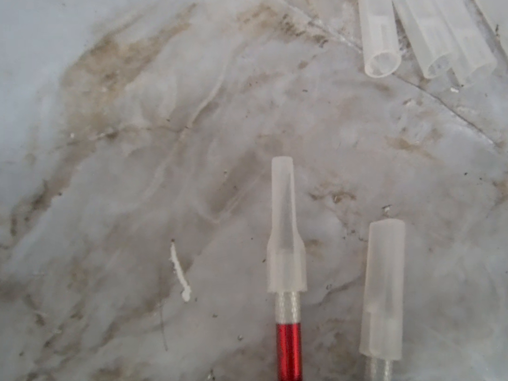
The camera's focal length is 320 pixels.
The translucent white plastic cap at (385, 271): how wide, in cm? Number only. 1.3
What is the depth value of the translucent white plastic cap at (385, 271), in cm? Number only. 10.4
